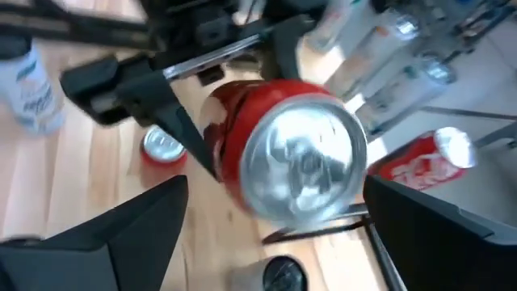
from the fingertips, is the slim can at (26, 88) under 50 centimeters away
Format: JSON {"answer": true}
